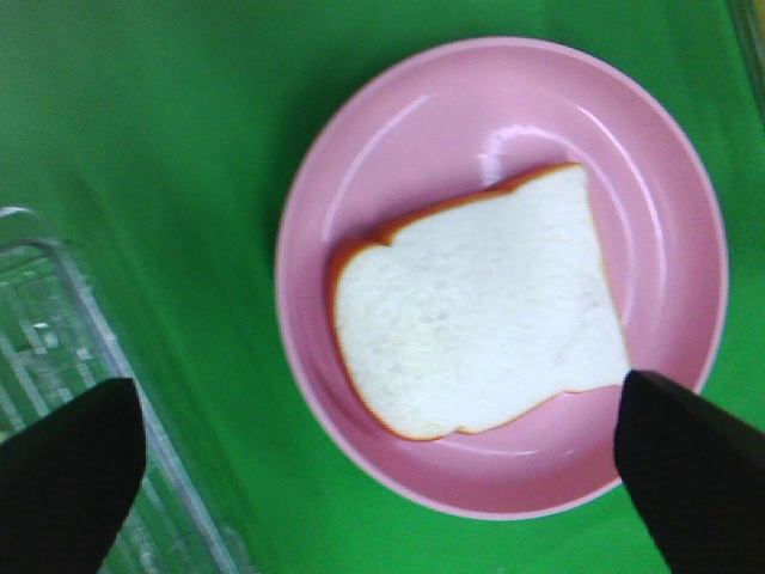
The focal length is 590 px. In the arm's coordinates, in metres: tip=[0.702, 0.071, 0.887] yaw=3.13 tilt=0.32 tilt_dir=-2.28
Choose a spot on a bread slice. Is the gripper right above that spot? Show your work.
Bread slice: at (473, 313)
Spot straight below the gripper: (306, 297)
Gap right in the picture ≈ 0.072 m
Gap up in the picture ≈ -0.007 m
Picture right, in the arm's axes = (cos(yaw), sin(yaw)) = (cos(3.13), sin(3.13)) = (-1.000, 0.012)
Picture up, in the arm's axes = (-sin(yaw), cos(yaw)) = (-0.012, -1.000)
Move = gap right × picture right + gap up × picture up = 0.072 × (-1.000, 0.012) + (-0.007) × (-0.012, -1.000) = (-0.072, 0.008) m
Target = tip + move = (0.702, 0.071) + (-0.072, 0.008) = (0.630, 0.079) m
Length of the move = √((-0.072)² + 0.008²) = 0.072 m
Lined up (within 0.02 m)? 0.072 ≥ 0.02, so no
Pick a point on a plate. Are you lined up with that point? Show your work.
Plate: at (476, 113)
Spot straight below the gripper: (306, 297)
Gap right in the picture ≈ 0.077 m
Gap up in the picture ≈ 0.082 m
Picture right, in the arm's axes = (cos(yaw), sin(yaw)) = (cos(3.13), sin(3.13)) = (-1.000, 0.012)
Picture up, in the arm's axes = (-sin(yaw), cos(yaw)) = (-0.012, -1.000)
Move = gap right × picture right + gap up × picture up = 0.077 × (-1.000, 0.012) + 0.082 × (-0.012, -1.000) = (-0.078, -0.081) m
Target = tip + move = (0.702, 0.071) + (-0.078, -0.081) = (0.624, -0.010) m
Length of the move = √((-0.078)² + (-0.081)²) = 0.112 m
Lined up (within 0.02 m)? 0.112 ≥ 0.02, so no
